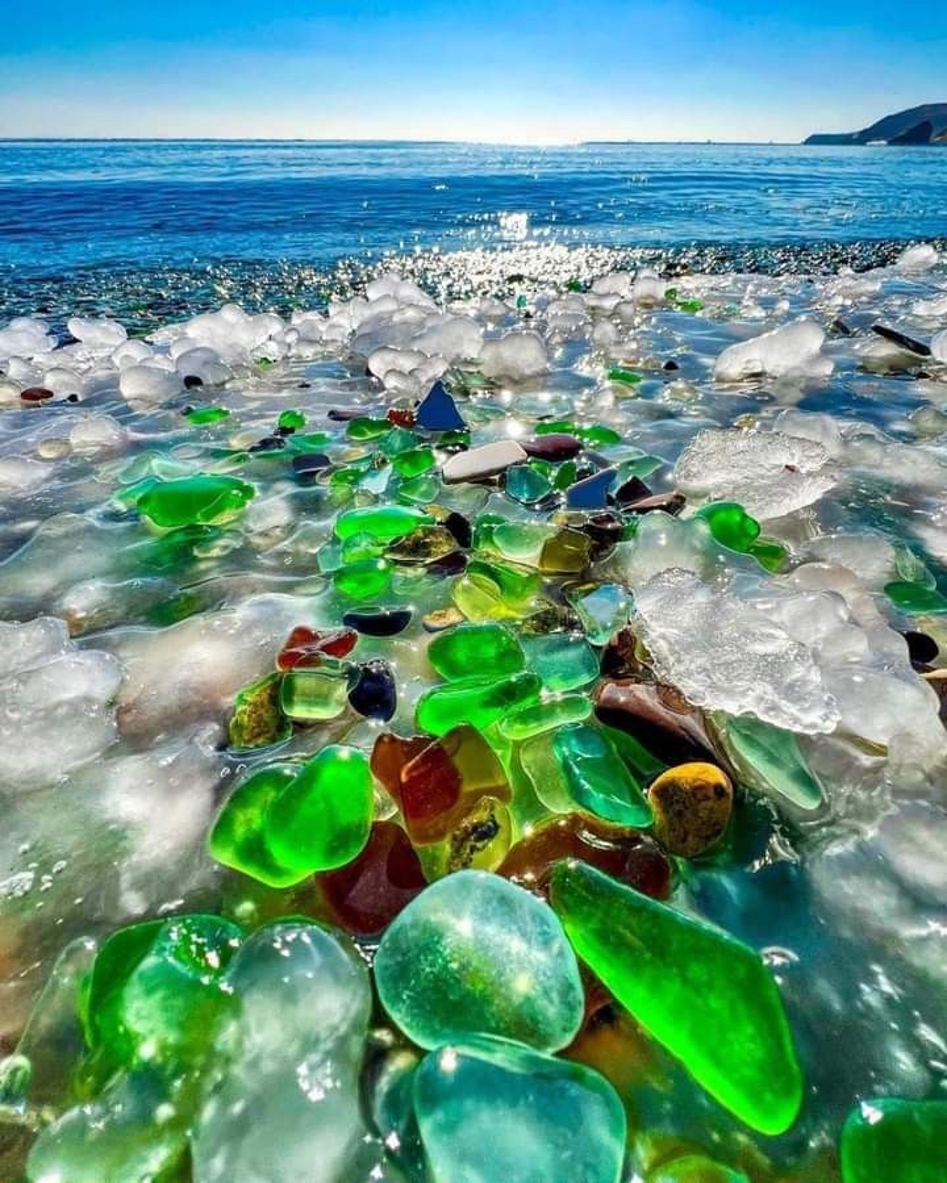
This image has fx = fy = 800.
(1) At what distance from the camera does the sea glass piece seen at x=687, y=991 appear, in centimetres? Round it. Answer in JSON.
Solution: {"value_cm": 12}
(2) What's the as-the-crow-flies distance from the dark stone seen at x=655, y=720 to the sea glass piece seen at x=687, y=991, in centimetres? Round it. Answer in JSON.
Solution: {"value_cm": 6}
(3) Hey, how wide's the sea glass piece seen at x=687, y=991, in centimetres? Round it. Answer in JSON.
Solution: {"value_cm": 2}
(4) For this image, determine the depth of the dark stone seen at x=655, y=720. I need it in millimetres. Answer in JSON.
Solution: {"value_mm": 167}
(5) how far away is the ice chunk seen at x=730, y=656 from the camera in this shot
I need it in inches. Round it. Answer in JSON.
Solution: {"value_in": 7}
